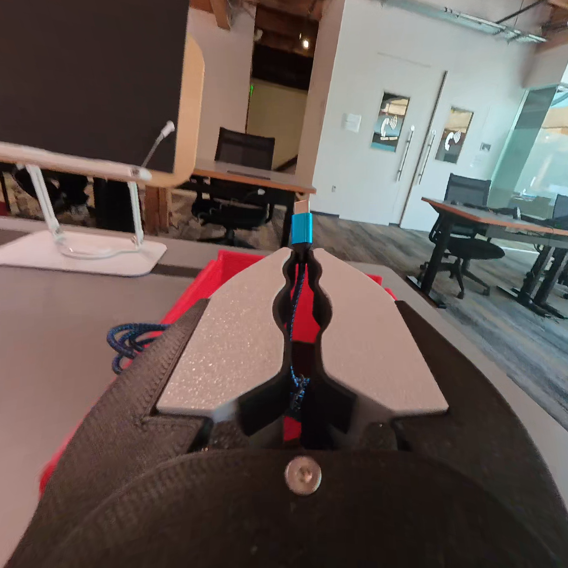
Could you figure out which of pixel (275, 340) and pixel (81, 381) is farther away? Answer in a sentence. The farther one is pixel (81, 381).
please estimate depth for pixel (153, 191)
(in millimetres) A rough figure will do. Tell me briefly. About 2639 mm.
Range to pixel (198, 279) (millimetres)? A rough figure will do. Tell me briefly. Roughly 296 mm from the viewpoint.
